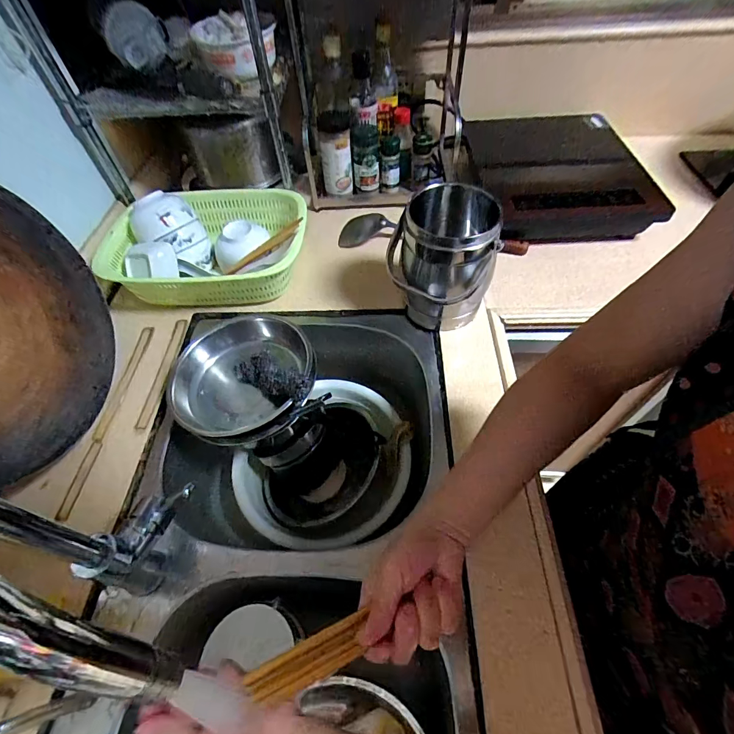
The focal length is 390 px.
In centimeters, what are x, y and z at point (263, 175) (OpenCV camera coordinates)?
(-24.0, -44.2, 89.1)

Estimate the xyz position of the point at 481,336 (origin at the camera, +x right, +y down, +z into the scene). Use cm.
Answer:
(18.7, -4.9, 62.7)

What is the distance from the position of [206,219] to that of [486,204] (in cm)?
56.3

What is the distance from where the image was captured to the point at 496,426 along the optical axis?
37.4 cm

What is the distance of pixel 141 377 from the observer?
0.603 m

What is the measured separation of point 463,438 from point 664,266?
1.020 ft

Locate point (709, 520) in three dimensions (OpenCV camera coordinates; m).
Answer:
(0.172, 0.077, 0.194)

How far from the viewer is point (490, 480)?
0.359 m

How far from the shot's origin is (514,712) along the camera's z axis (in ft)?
1.197

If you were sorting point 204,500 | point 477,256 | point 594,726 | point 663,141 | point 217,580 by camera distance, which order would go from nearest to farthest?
point 594,726 → point 217,580 → point 477,256 → point 204,500 → point 663,141

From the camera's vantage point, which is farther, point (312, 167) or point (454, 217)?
point (312, 167)

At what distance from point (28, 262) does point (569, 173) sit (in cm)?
110.9

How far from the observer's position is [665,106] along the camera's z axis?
2.929ft

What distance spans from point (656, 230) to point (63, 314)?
97.5 centimetres

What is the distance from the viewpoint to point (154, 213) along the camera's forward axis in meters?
0.675

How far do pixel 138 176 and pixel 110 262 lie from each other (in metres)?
0.356

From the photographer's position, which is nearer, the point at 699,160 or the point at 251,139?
the point at 251,139

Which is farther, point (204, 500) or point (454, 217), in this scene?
point (454, 217)

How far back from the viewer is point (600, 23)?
2.538ft

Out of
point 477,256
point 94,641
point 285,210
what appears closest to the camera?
point 94,641

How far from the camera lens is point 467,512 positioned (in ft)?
1.153

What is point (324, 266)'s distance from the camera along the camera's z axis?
726mm

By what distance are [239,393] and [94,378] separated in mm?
205
